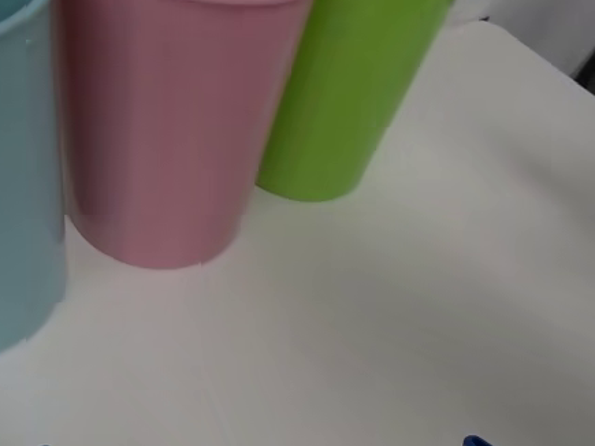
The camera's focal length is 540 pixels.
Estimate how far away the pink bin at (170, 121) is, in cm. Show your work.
True span: about 13.7 cm
Opposite edges: (63, 73), (296, 44)
Apparent span = sqrt((296 - 63)^2 + (73 - 44)^2) = 235 px
Distance = focal length * true span / apparent span = 540 * 13.7 / 235 = 31.5 cm
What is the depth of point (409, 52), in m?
0.406
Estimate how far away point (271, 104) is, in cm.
34.0
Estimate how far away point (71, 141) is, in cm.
35.9
